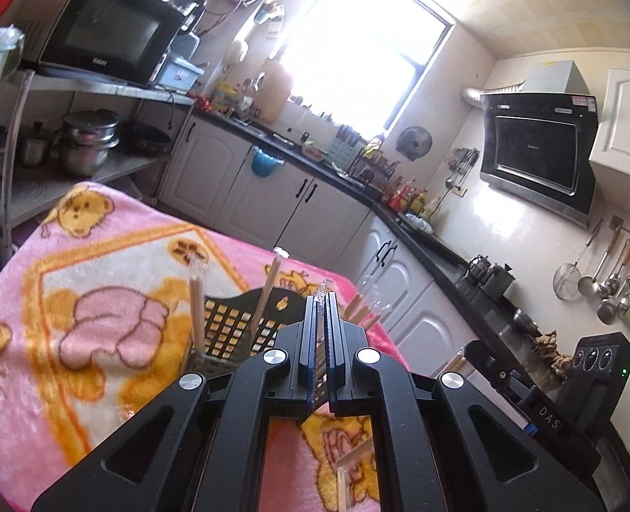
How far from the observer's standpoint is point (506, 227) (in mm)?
1237

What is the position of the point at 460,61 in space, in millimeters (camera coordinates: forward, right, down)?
(1677, 1322, -1730)

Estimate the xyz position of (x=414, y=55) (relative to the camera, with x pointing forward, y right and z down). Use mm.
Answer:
(1749, 878, -1742)

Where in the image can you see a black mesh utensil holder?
(234,326)

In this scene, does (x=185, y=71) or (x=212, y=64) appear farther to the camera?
(x=212, y=64)

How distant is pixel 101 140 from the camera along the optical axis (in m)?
0.613

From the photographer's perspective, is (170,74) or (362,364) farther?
(170,74)

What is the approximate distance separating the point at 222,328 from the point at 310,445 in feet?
0.638

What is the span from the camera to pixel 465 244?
1.503 m

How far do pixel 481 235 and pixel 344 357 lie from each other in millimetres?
1665

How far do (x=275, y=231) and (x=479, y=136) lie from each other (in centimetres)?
174.3

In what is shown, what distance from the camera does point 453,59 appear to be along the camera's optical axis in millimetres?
1671

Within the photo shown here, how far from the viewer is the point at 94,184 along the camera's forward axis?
44.3cm

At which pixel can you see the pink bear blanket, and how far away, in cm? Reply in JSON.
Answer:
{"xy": [112, 278], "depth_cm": 32.8}

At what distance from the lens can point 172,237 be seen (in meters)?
0.509

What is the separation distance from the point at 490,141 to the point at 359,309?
1657 millimetres

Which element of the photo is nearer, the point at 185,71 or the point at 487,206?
the point at 185,71

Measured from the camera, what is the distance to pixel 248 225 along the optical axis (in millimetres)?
1617

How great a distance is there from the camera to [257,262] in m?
0.627
